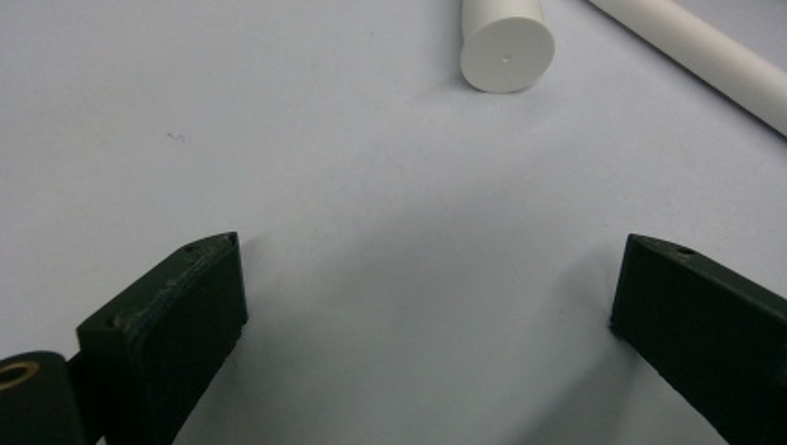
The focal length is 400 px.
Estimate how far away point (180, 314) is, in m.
0.06
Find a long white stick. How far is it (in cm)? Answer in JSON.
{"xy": [704, 56], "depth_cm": 12.4}
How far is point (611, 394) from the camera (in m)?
0.09
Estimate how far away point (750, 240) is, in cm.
10.4
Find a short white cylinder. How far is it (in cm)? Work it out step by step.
Pixel: (505, 47)
Edges: (463, 47), (554, 47)
Apparent size = 554 − 463 = 91 px
Physical size ≈ 2.6 cm
Depth = focal length × physical size / apparent size = 400 × 2.6 / 91 = 11.4 cm
